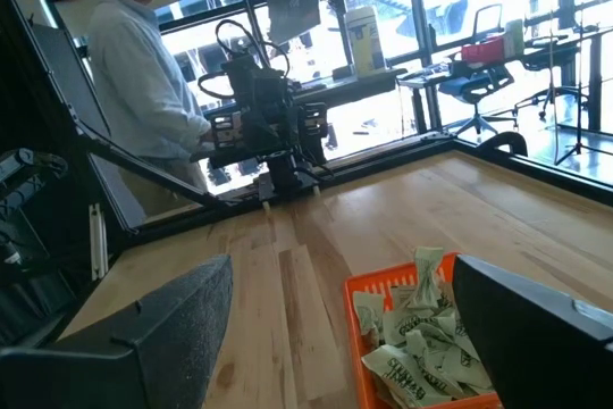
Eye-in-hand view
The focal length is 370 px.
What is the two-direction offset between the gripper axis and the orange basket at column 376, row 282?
4.9 centimetres right, 13.3 centimetres down
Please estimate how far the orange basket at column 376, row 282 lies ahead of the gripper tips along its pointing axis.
around 20.4 centimetres
